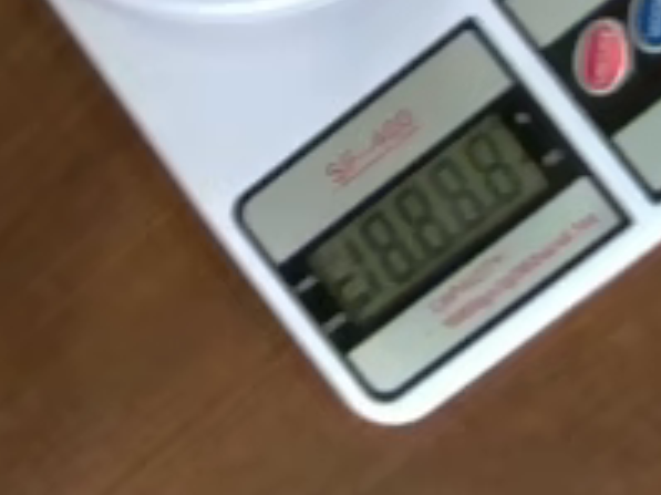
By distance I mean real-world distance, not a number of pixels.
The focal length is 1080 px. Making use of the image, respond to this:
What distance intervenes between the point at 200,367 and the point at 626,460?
0.101m

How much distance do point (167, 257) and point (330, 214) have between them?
5.1cm

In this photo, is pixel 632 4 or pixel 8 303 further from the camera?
pixel 8 303

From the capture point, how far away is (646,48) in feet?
0.722

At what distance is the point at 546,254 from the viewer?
0.229m

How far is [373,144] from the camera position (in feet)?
0.760

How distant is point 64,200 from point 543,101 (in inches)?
4.80

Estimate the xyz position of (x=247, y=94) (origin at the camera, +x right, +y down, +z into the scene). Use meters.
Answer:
(-0.018, -0.034, 0.235)

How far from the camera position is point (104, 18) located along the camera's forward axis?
9.53 inches

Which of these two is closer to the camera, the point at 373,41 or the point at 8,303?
the point at 373,41

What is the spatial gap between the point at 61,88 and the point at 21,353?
6.7 cm

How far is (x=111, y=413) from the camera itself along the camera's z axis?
0.270m

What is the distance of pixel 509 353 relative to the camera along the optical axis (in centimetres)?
23.5

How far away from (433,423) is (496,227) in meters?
0.051

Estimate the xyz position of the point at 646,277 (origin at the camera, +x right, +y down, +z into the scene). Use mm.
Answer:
(70, 6, 240)

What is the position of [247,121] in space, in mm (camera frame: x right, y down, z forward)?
(-18, -28, 236)

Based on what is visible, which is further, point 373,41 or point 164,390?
point 164,390

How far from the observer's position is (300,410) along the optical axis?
259 millimetres

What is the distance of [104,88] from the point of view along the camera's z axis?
0.882ft

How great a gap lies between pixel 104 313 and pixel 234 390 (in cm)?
3.8

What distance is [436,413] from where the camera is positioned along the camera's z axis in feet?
0.826
